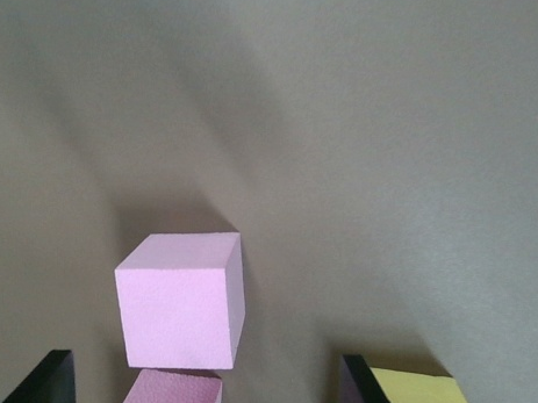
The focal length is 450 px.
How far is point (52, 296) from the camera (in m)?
0.33
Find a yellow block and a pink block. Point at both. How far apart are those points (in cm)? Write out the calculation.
Yellow block: at (435, 395), depth ≈ 27.8 cm
Pink block: at (179, 282), depth ≈ 23.7 cm
Gap across the image ≈ 17.2 cm
Depth gap = 27.8 − 23.7 = 4.1 cm
Distance = √(gap across the image² + depth gap²) = √(17.2² + 4.1²) = 17.7 cm
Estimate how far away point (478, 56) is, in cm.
24.8
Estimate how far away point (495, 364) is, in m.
0.29
